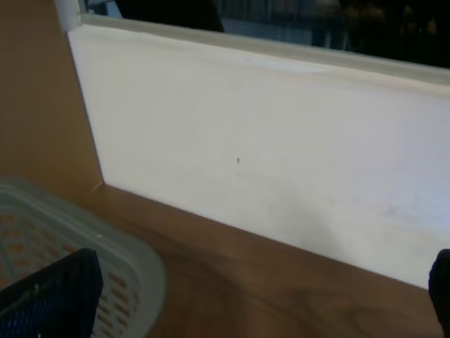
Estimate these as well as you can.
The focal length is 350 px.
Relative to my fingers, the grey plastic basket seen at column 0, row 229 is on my left.
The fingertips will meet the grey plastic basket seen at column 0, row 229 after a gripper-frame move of 12.0 inches to the left, 7.5 inches down and 9.6 inches forward.
